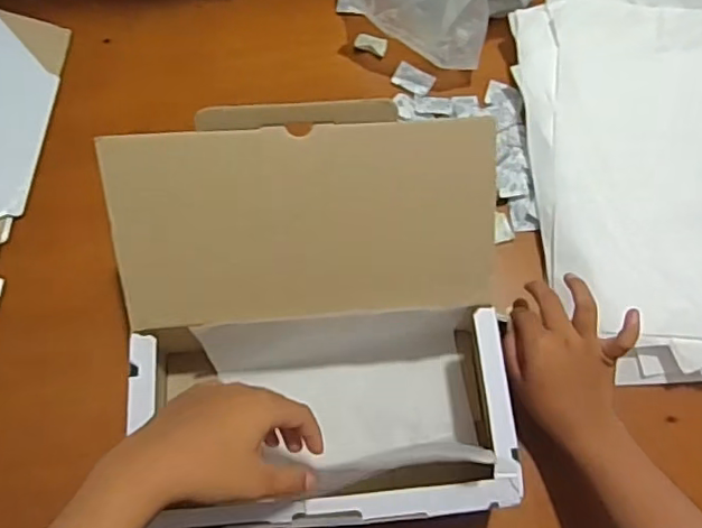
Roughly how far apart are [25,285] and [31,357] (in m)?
0.068

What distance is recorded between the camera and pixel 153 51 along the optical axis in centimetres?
69.4

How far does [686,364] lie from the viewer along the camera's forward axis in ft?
1.757

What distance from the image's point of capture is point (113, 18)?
0.698 meters

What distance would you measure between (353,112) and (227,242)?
14.0cm

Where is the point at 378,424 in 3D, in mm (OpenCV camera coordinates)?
(25, 143, 564)

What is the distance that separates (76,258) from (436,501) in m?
0.412

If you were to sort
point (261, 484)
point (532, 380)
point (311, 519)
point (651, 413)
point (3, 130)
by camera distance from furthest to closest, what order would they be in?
point (3, 130)
point (651, 413)
point (532, 380)
point (311, 519)
point (261, 484)

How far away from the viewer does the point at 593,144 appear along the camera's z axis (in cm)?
61.3

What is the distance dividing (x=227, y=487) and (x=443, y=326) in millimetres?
268

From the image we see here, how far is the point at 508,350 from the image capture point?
0.544m

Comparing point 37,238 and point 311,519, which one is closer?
point 311,519

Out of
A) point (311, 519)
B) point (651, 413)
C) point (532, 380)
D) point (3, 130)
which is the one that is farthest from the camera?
point (3, 130)

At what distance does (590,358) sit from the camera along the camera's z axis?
19.31 inches

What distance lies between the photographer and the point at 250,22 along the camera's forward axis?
70.6 centimetres

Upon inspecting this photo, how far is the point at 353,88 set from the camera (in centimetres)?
67.5

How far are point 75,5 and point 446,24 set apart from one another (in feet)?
1.328

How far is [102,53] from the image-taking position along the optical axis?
682 mm

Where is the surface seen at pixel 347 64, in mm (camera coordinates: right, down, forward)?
(-3, -215, 681)

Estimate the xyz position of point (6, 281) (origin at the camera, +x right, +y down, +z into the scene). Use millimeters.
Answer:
(-322, 17, 600)

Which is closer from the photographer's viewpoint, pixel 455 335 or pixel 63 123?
pixel 455 335

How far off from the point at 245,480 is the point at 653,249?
422mm

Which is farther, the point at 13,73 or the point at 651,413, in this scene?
the point at 13,73
